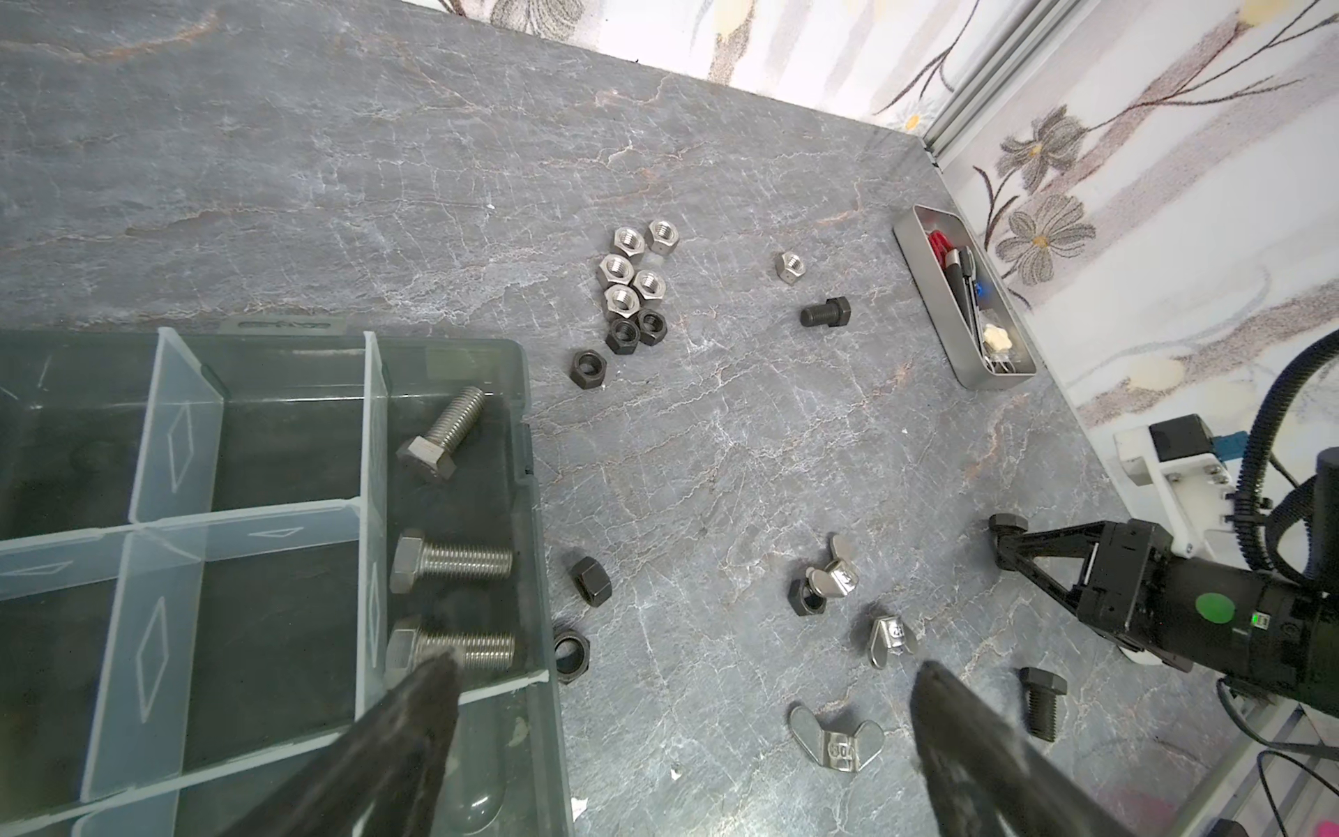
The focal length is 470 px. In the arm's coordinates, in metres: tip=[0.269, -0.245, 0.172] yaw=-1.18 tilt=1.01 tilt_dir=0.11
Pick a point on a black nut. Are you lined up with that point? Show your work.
Black nut: pixel (570, 653)
Going straight down, the gripper lands at: (564, 681)
Error right in the image ≈ 0.011 m
Error up in the image ≈ 0.012 m
Image right, in the arm's axes = (cos(yaw), sin(yaw)) = (cos(-1.18), sin(-1.18)) = (0.381, -0.925)
Image up, in the arm's axes = (-sin(yaw), cos(yaw)) = (0.925, 0.381)
Move = error right × image right + error up × image up = 0.011 × (0.381, -0.925) + 0.012 × (0.925, 0.381) = (0.015, -0.006) m
Goal = tip + move = (0.269, -0.245) + (0.015, -0.006) = (0.284, -0.251) m
Distance to move = √(0.015² + (-0.006)²) = 0.016 m
Lined up (within 0.02 m)? 0.016 < 0.02, so yes
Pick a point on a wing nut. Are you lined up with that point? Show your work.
Wing nut: pixel (834, 743)
Going straight down, the gripper lands at: (564, 681)
Error right in the image ≈ 0.156 m
Error up in the image ≈ -0.030 m
Image right, in the arm's axes = (cos(yaw), sin(yaw)) = (cos(-1.18), sin(-1.18)) = (0.381, -0.925)
Image up, in the arm's axes = (-sin(yaw), cos(yaw)) = (0.925, 0.381)
Move = error right × image right + error up × image up = 0.156 × (0.381, -0.925) + (-0.030) × (0.925, 0.381) = (0.032, -0.156) m
Goal = tip + move = (0.269, -0.245) + (0.032, -0.156) = (0.301, -0.401) m
Distance to move = √(0.032² + (-0.156)²) = 0.159 m
Lined up (within 0.02 m)? 0.159 ≥ 0.02, so no
